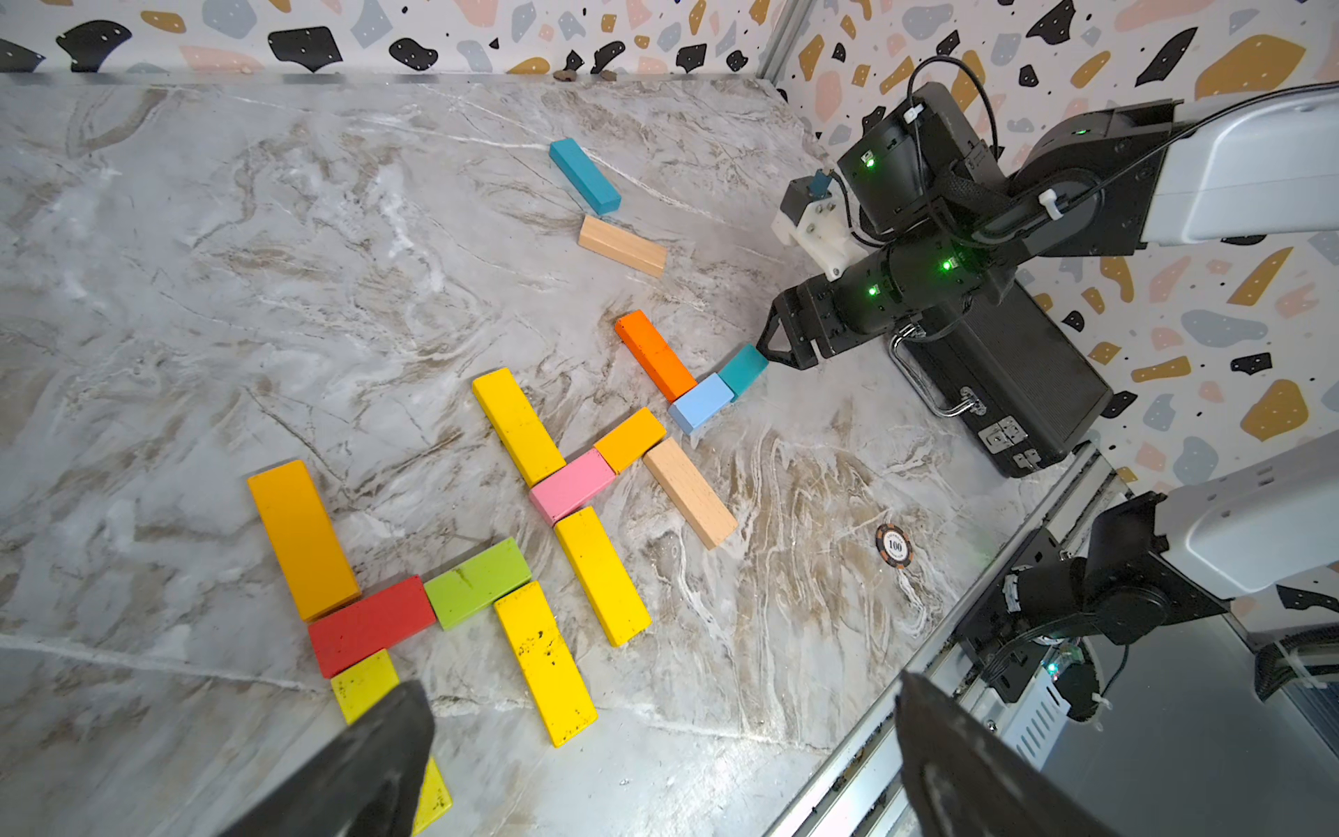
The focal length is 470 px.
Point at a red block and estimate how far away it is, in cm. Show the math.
Location: (392, 614)
Opposite edges: (359, 601), (382, 648)
Span in the image = √((382 − 359)² + (648 − 601)²) = 52 px
Actual span ≈ 3.0 cm
Depth = focal length × actual span / span in the image = 470 × 3.0 / 52 = 27.1 cm
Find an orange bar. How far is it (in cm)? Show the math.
Location: (653, 353)
Opposite edges: (625, 317), (684, 393)
Span in the image = √((684 − 625)² + (393 − 317)²) = 96 px
Actual span ≈ 8.7 cm
Depth = focal length × actual span / span in the image = 470 × 8.7 / 96 = 42.6 cm
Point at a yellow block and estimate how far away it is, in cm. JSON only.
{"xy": [546, 660], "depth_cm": 29.6}
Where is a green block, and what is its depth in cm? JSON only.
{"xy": [462, 591], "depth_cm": 29.8}
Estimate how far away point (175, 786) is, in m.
0.229
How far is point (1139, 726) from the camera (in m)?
0.457
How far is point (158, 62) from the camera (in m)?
0.397
